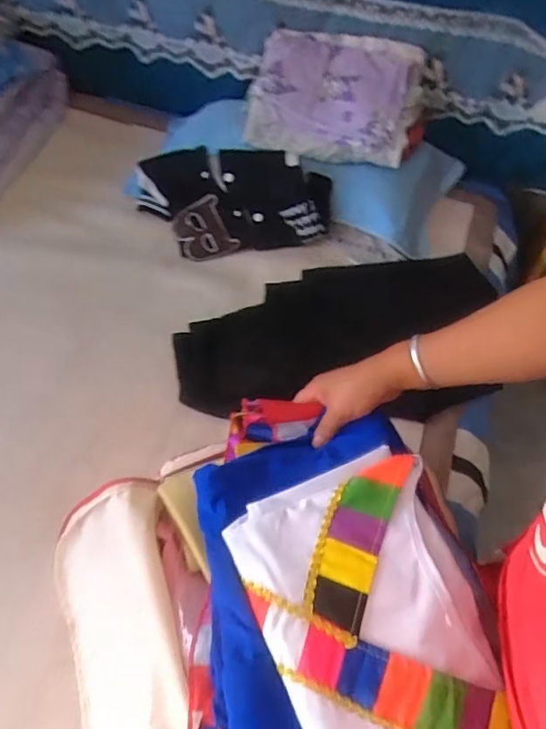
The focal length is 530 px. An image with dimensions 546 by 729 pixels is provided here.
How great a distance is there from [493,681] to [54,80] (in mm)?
1263

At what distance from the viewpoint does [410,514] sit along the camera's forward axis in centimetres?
49.7

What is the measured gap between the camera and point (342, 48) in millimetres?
970

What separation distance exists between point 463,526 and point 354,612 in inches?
15.20

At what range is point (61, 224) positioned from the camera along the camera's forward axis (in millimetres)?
1031

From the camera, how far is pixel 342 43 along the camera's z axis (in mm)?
968

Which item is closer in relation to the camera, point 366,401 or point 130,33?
point 366,401

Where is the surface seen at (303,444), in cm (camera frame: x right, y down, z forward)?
(3.3, 8.7, 58.2)

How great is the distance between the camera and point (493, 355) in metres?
0.45

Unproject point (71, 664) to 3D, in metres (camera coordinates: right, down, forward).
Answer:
(-0.243, 0.362, 0.645)

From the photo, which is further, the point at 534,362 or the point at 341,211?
the point at 341,211

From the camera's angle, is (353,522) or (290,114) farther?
(290,114)

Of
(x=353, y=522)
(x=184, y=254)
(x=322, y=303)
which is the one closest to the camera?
(x=353, y=522)

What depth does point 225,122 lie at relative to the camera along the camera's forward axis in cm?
117.7

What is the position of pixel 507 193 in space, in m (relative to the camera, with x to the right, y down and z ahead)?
(0.501, -0.365, 1.139)

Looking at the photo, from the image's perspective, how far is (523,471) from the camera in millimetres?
1266

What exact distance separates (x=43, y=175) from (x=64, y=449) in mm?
616

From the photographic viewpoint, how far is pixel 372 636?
43.9 cm

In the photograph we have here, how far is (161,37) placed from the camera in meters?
1.07

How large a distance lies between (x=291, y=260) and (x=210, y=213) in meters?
0.18

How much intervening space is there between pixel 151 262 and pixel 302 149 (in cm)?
35.9

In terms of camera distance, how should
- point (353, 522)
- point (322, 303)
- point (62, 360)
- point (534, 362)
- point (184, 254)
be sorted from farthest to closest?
1. point (184, 254)
2. point (322, 303)
3. point (62, 360)
4. point (353, 522)
5. point (534, 362)

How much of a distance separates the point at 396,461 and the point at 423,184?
738 millimetres
